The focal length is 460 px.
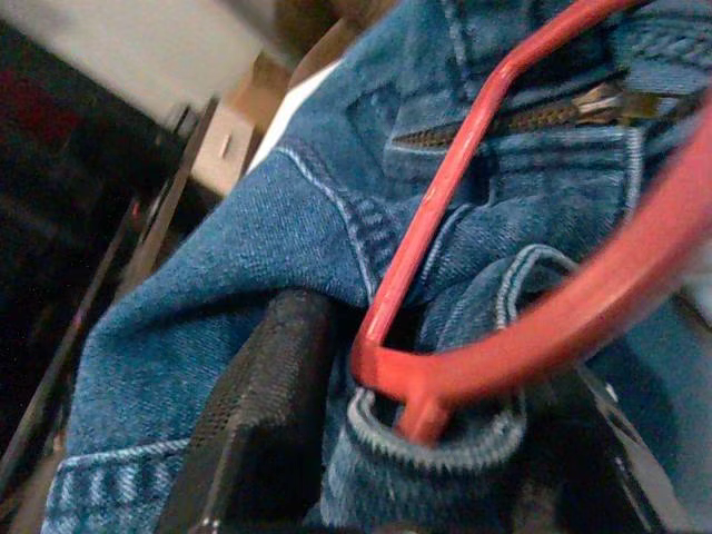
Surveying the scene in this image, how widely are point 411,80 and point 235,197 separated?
0.185ft

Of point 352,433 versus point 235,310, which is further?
point 235,310

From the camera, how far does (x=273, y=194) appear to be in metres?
0.10

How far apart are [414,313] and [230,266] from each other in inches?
1.49

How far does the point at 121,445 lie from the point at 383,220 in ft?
0.23

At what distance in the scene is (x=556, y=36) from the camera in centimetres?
8.9

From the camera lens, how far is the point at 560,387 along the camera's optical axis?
0.06 m

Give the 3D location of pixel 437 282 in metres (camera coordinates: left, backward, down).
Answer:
(-0.014, -0.083, 0.003)

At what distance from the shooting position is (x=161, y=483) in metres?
0.09

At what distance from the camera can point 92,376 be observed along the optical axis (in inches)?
3.75

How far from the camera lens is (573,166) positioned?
0.09 m

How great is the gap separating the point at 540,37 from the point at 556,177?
0.093 ft

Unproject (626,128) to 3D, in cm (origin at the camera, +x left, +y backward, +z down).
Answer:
(-5.3, -8.9, -2.7)

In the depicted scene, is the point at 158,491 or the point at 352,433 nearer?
the point at 352,433

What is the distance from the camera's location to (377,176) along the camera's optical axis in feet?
0.42

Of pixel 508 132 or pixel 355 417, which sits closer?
pixel 355 417

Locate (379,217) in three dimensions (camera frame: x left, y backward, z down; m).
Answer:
(-0.004, -0.095, -0.010)

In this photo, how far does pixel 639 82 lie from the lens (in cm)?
9.0

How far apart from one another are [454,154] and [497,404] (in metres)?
0.05

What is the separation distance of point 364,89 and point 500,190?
0.05 m

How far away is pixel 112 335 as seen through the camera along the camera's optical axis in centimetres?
9.7
